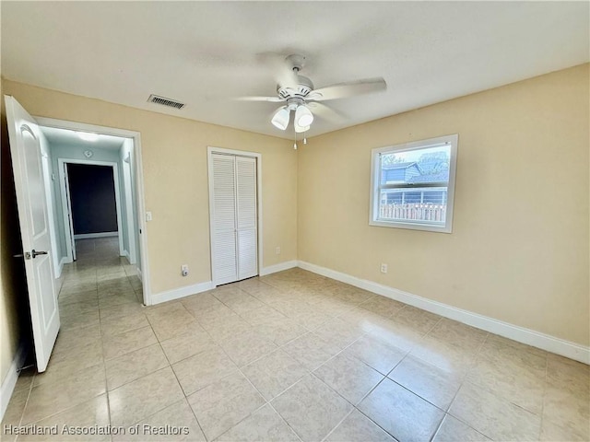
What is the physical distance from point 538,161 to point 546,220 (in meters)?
0.52

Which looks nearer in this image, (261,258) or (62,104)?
(62,104)

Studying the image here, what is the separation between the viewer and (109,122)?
2.57m

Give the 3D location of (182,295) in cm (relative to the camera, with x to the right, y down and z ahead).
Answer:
(-153, 101, 324)

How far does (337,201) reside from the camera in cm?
380

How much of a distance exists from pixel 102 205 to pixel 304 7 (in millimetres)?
9217

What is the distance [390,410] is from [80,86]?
12.0 feet

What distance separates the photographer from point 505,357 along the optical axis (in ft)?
6.60

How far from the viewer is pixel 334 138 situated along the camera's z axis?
3.75 m

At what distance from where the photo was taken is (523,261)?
2.18 metres

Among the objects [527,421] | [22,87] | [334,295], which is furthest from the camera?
[334,295]

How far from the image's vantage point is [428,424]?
4.72 ft

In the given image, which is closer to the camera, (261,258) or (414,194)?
(414,194)

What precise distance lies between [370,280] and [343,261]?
52cm

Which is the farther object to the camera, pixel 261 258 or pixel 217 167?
pixel 261 258

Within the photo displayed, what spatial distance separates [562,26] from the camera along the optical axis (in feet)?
4.76

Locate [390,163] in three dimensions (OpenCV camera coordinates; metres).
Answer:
(1.27, -0.77, 3.16)

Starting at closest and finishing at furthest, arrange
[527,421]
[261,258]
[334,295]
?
[527,421] → [334,295] → [261,258]

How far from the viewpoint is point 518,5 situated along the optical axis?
1.30 meters

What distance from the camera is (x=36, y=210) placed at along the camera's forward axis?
2014mm

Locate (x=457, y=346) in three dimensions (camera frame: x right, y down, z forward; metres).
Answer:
(1.49, 1.15, 2.17)

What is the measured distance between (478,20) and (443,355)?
2.44 meters

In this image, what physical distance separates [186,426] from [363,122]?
3.57 m
